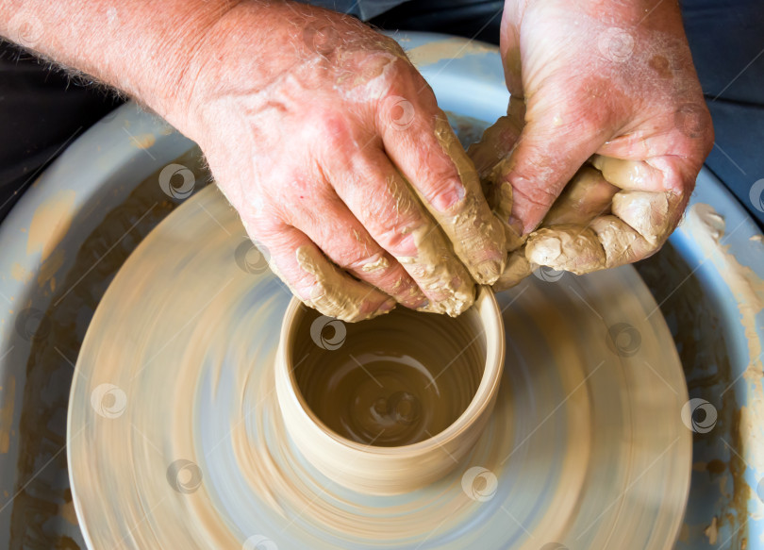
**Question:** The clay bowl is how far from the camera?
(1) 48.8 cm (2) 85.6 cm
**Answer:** 1

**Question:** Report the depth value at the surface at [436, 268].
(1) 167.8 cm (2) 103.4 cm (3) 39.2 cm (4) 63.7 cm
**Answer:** 3

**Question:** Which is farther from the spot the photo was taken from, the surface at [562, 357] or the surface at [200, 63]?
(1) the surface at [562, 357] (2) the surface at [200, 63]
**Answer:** 1

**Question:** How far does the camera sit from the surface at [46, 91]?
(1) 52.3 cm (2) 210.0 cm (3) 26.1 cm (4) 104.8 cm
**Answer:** 1

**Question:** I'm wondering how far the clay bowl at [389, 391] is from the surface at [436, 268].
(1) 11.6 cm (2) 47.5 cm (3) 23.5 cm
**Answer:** 1

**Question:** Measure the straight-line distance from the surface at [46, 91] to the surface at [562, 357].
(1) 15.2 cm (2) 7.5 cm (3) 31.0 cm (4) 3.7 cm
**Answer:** 3

